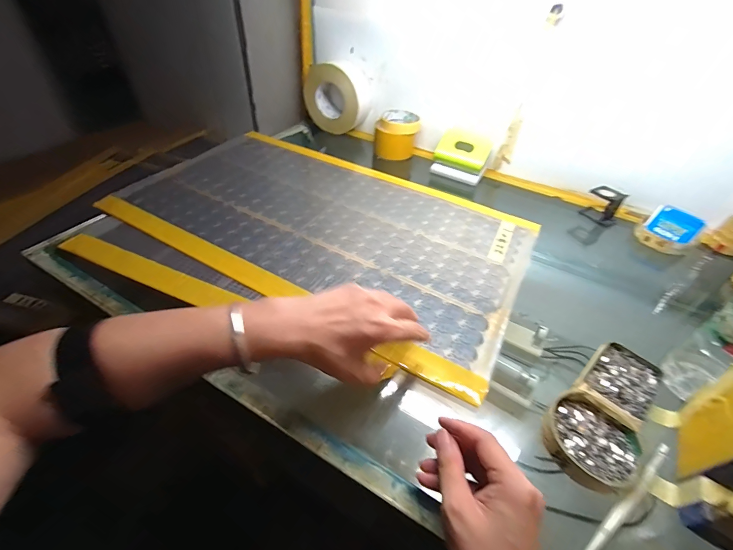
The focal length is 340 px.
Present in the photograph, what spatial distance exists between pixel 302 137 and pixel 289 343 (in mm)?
723

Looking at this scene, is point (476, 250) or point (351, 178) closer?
point (476, 250)

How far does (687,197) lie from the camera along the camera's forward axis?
0.606m

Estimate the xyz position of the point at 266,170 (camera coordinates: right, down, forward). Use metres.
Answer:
(-0.193, -0.202, 0.660)

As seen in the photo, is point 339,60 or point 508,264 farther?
point 339,60

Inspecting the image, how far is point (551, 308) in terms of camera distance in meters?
0.806

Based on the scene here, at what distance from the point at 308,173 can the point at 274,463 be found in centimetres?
51.7

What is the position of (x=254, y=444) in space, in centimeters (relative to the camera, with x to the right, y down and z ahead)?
(-18.3, 27.8, 56.0)

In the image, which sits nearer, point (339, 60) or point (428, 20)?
point (428, 20)

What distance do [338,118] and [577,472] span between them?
775 millimetres

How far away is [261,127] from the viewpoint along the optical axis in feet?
3.538

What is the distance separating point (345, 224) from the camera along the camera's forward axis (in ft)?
1.807

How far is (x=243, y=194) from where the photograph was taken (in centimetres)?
59.2

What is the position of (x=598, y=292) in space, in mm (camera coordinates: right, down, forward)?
(511, 38, 751)

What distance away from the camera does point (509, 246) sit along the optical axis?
1.749 feet

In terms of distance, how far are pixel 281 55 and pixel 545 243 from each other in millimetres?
871

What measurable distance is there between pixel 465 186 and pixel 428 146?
143 millimetres

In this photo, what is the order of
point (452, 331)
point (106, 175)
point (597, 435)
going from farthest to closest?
point (106, 175), point (452, 331), point (597, 435)

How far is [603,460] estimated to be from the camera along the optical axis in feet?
0.996

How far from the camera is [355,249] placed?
0.506 meters

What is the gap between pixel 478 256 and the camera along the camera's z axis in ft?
1.681

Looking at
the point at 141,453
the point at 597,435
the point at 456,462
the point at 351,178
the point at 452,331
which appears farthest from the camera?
the point at 351,178

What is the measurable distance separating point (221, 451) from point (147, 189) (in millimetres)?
459
